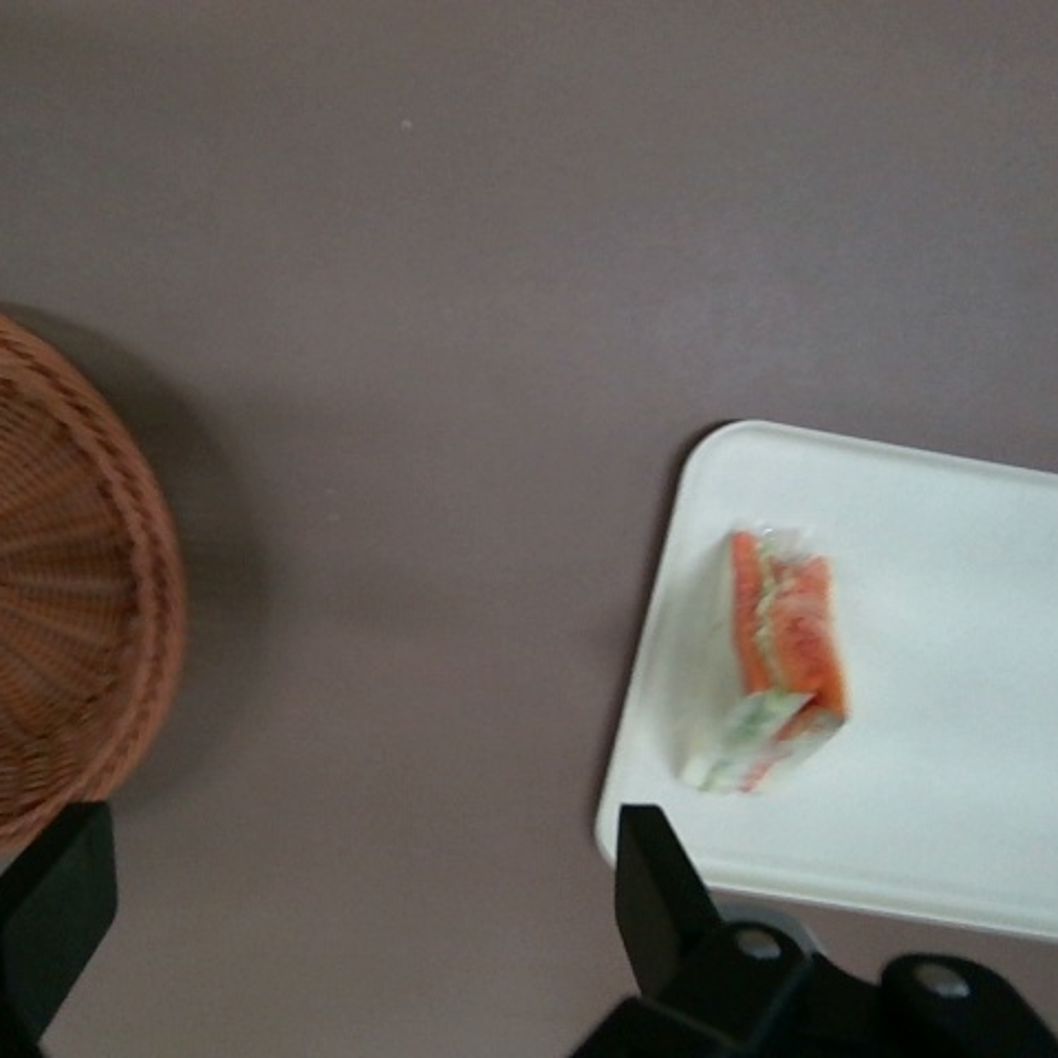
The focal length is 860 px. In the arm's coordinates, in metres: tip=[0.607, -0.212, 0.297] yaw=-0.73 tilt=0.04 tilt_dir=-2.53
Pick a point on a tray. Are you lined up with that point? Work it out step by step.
Tray: at (981, 640)
Going straight down, the gripper lands at: (414, 525)
Gap right in the picture ≈ 0.309 m
Gap up in the picture ≈ -0.068 m
Picture right, in the arm's axes = (cos(yaw), sin(yaw)) = (cos(-0.73), sin(-0.73)) = (0.745, -0.667)
Picture up, in the arm's axes = (-sin(yaw), cos(yaw)) = (0.667, 0.745)
Move = gap right × picture right + gap up × picture up = 0.309 × (0.745, -0.667) + (-0.068) × (0.667, 0.745) = (0.185, -0.257) m
Target = tip + move = (0.607, -0.212) + (0.185, -0.257) = (0.792, -0.469) m
Length of the move = √(0.185² + (-0.257)²) = 0.317 m
Lined up (within 0.02 m)? 0.317 ≥ 0.02, so no
